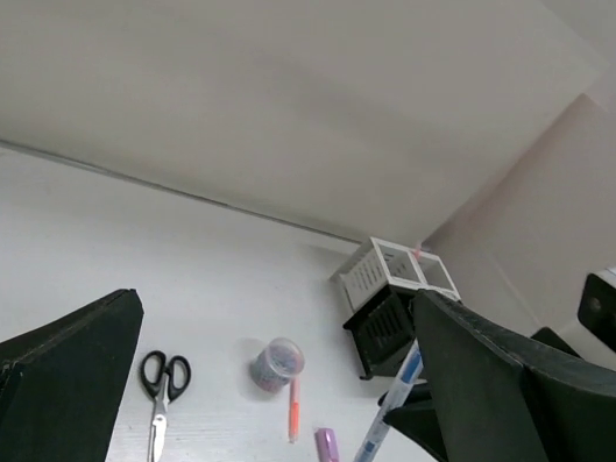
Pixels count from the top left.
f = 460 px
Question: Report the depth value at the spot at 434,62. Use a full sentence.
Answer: From the lens, the spot at 434,62 is about 76.7 centimeters away.

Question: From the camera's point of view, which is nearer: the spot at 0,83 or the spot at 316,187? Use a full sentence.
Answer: Looking at the spot at 0,83 and the spot at 316,187, the camera sits closer to the spot at 0,83.

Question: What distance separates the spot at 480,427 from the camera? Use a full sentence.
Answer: The camera sees the spot at 480,427 at a depth of 9.9 centimeters.

